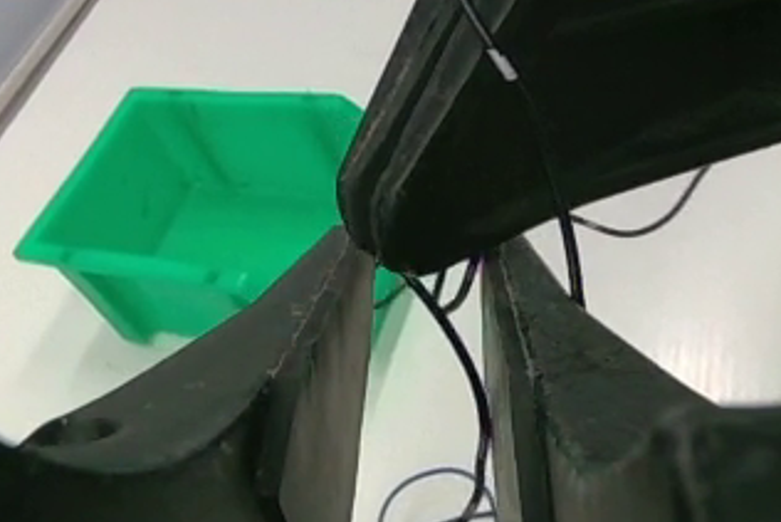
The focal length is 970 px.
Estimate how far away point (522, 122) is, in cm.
12.8
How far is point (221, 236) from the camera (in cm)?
56.0
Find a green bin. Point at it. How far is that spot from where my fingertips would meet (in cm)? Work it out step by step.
Where the fingertips would meet: at (423, 240), depth ≈ 14.9 cm
Green bin: at (198, 194), depth ≈ 58.5 cm
Ahead = object depth − fingertip depth = 58.5 − 14.9 = 43.6 cm
Right of the fingertips ≈ -15.3 cm
Down from the fingertips ≈ 1.9 cm
Straight-line distance = √(ahead² + right² + down²) = √(43.6² + (-15.3)² + 1.9²) = 46.2 cm
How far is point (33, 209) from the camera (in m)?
0.63
